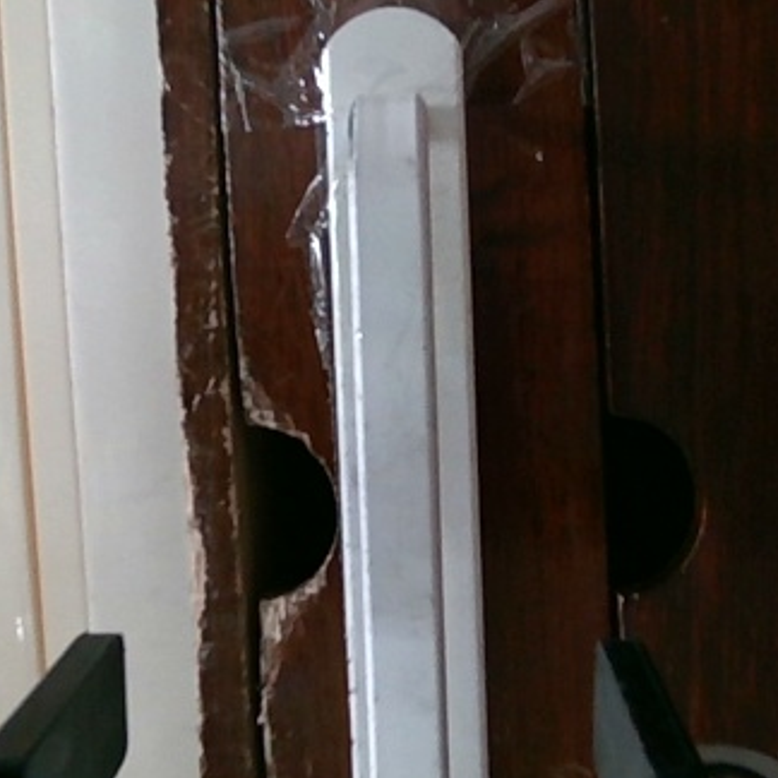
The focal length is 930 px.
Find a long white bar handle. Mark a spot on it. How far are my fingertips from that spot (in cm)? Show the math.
Where the fingertips would meet: pixel (348, 617), depth ≈ 16.3 cm
Long white bar handle: pixel (392, 75), depth ≈ 19.8 cm
Ahead = object depth − fingertip depth = 19.8 − 16.3 = 3.5 cm
Right of the fingertips ≈ 0.7 cm
Down from the fingertips ≈ -10.4 cm
Straight-line distance = √(ahead² + right² + down²) = √(3.5² + 0.7² + (-10.4)²) = 11.0 cm
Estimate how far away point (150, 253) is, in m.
0.217
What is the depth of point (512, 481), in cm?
20.8
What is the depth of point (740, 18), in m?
0.201
